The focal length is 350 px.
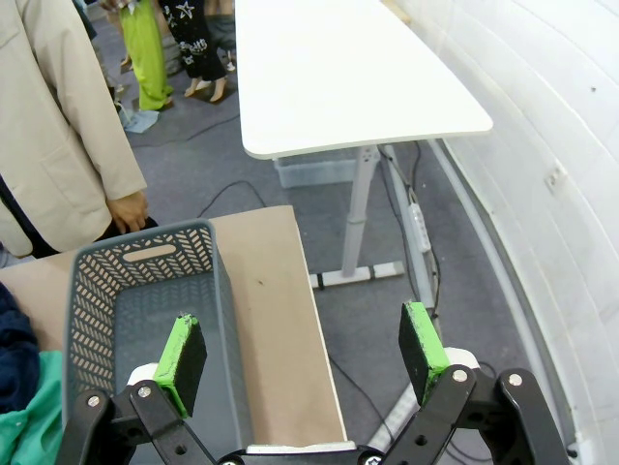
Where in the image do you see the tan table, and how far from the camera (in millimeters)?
(280, 291), 525 millimeters

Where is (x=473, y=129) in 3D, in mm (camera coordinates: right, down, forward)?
(372, -254, 722)

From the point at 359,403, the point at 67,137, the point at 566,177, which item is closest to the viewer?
the point at 67,137

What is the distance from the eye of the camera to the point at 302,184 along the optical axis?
1818 millimetres

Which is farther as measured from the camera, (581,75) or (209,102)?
(209,102)

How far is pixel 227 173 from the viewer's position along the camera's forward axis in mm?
1884

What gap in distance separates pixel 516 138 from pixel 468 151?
1.355 ft

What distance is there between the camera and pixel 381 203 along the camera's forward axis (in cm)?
173.6

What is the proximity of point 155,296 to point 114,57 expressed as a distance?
3549mm

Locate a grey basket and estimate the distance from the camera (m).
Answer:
(221, 311), 0.375 m

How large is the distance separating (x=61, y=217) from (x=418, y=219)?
144.1cm

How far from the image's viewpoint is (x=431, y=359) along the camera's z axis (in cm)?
9.6

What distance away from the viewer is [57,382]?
0.392m

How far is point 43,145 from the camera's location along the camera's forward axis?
499 millimetres

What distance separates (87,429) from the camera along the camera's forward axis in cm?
6.9

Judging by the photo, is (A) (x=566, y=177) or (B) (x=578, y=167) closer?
(B) (x=578, y=167)

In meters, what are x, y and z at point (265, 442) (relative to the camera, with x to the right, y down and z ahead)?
(-0.059, 0.262, 0.407)

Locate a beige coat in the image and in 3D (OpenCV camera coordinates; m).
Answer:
[47, 125], at (-0.471, -0.207, 0.483)

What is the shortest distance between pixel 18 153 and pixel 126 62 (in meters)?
2.952

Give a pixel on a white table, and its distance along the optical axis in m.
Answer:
(338,78), 0.838 m

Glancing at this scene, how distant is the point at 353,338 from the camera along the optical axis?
1.366 meters
